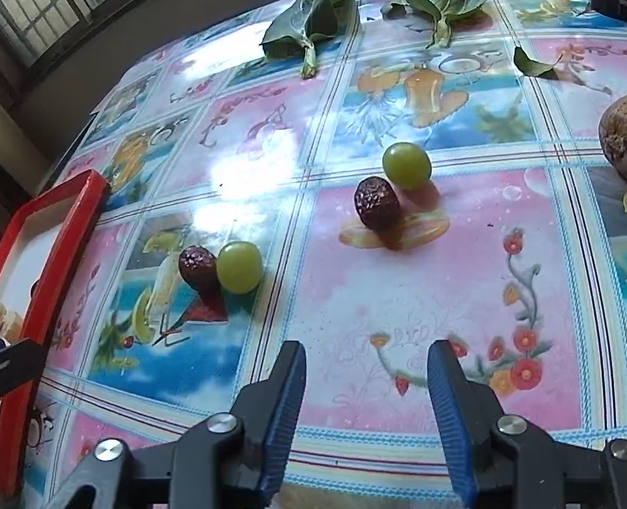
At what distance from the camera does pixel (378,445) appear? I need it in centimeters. 12.9 centimeters
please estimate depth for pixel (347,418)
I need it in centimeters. 14.0 centimeters
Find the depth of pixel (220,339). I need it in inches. 7.3 inches
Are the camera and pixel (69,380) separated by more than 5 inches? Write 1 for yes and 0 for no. 1
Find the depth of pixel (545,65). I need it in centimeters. 20.9 centimeters
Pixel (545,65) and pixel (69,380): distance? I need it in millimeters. 396 millimeters
